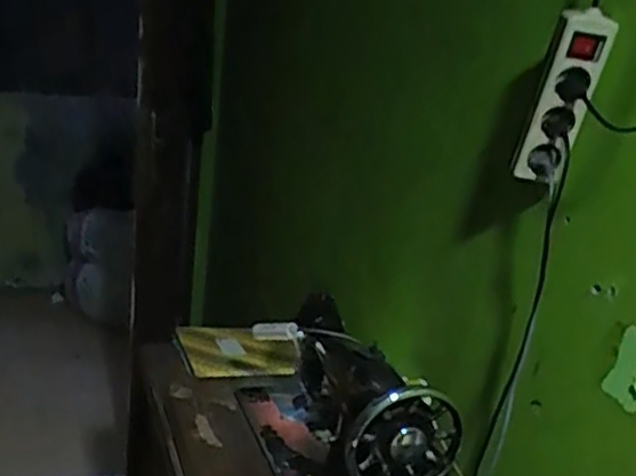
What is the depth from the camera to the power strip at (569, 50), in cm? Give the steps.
Edge pixels: (595, 6), (536, 180)
Physical size across the line of sight: about 20.1 cm
Apparent size = sqrt((595 - 536)^2 + (180 - 6)^2) = 184 px
Focal length: about 730 px
Depth = focal length * physical size / apparent size = 730 * 20.1 / 184 = 79.7 cm
